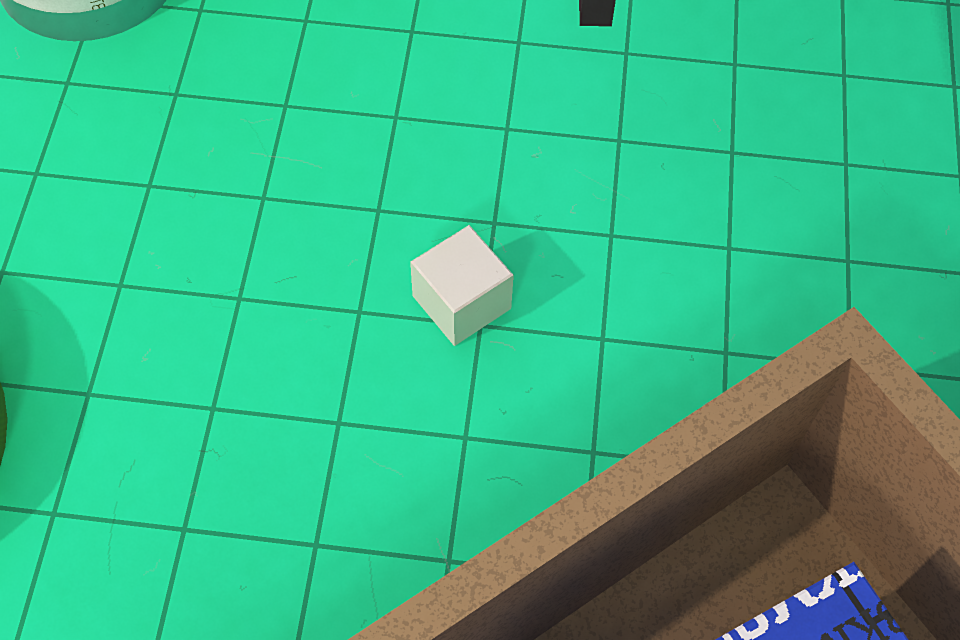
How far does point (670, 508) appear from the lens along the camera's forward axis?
33.5cm

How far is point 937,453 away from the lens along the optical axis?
0.31 meters

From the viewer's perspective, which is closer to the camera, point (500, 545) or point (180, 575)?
point (500, 545)

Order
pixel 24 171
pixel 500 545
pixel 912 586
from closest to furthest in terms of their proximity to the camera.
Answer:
pixel 500 545 < pixel 912 586 < pixel 24 171

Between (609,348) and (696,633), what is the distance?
9.4 centimetres

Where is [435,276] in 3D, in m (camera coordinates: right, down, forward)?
(-0.014, -0.013, 0.395)

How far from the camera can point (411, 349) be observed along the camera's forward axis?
1.340 feet

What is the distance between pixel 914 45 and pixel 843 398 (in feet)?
0.62

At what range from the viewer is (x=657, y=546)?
365mm

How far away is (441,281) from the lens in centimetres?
39.4

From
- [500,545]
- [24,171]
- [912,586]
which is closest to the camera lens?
[500,545]

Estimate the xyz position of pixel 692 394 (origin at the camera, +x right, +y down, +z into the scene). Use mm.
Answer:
(67, 23, 402)

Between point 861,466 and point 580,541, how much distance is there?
0.09 m

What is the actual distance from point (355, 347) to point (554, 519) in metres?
0.13

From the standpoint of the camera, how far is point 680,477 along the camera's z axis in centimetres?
31.4

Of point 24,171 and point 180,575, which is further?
point 24,171

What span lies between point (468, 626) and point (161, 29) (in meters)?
0.27

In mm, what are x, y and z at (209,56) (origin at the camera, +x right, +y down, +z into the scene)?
(-98, -95, 464)

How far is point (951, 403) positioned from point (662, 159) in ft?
0.41

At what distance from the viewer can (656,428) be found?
396 millimetres

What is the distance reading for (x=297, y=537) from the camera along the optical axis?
0.38 meters

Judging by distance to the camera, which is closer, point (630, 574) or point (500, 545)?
point (500, 545)

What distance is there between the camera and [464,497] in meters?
0.39
